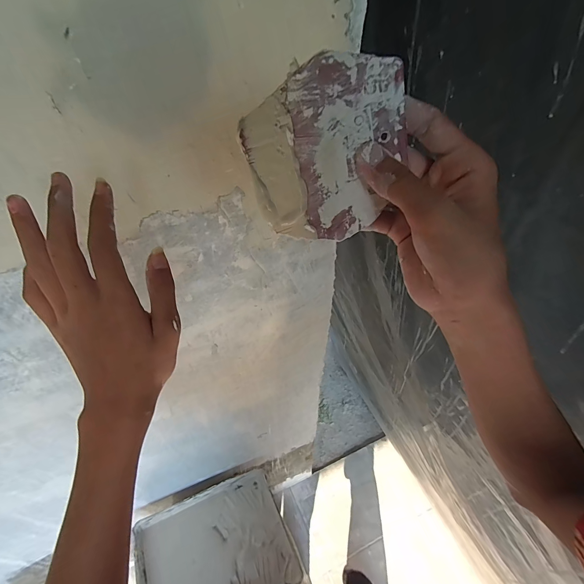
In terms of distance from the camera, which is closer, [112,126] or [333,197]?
[333,197]

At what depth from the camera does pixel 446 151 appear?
0.19m

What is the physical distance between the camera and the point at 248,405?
2.179 feet

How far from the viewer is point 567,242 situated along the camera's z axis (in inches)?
10.68

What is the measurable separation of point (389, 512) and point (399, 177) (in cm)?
140.5

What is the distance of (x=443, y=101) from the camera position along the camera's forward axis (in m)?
0.33

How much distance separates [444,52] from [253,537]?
0.98 metres

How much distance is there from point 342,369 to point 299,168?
5.008ft

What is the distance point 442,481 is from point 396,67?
0.94m

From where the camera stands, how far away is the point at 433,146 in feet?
0.64

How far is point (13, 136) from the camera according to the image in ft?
0.78

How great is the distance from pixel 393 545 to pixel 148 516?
2.983ft

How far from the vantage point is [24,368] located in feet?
1.21

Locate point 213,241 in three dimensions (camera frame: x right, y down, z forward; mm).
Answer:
(-97, -61, 378)

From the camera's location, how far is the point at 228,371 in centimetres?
55.3

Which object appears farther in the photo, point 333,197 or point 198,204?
point 198,204

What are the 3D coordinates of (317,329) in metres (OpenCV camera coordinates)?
(0.045, 0.071, 0.580)

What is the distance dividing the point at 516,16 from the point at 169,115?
0.927 ft

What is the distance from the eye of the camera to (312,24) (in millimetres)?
285

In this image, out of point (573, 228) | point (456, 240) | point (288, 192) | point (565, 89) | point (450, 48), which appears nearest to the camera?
point (456, 240)

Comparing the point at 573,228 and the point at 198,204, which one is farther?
the point at 198,204

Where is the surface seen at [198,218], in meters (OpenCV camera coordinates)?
(-0.107, -0.082, 0.351)

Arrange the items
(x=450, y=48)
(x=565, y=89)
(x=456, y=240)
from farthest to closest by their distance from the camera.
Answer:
(x=450, y=48), (x=565, y=89), (x=456, y=240)
